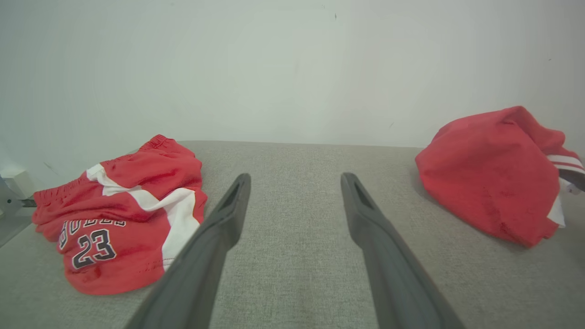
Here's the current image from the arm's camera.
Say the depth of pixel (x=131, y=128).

Roughly 61.0 centimetres

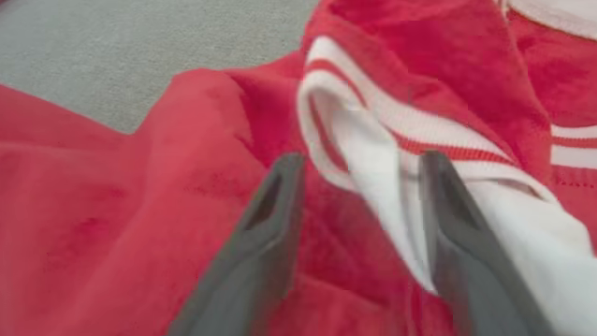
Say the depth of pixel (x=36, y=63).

Roughly 30.3 centimetres

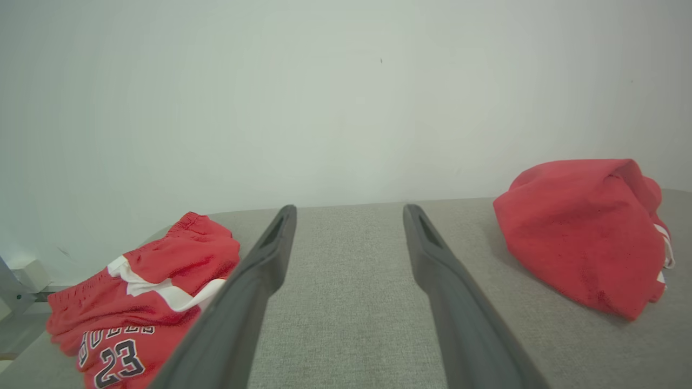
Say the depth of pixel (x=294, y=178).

Roughly 62.0 centimetres

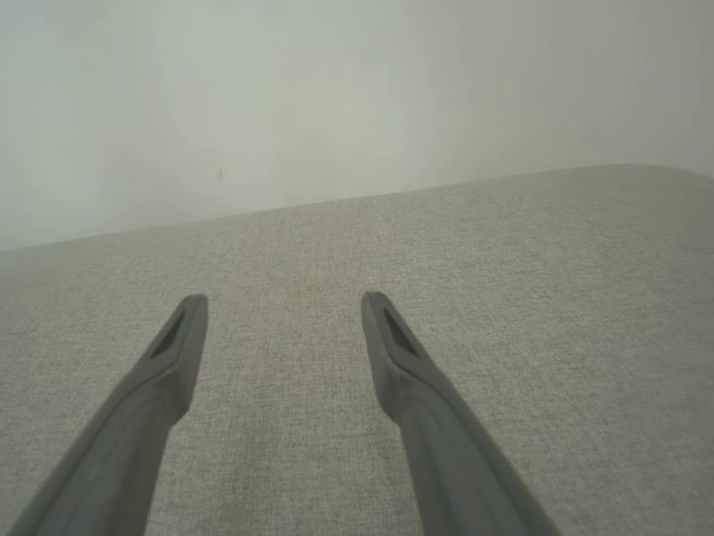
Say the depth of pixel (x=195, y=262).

Roughly 27.1 centimetres

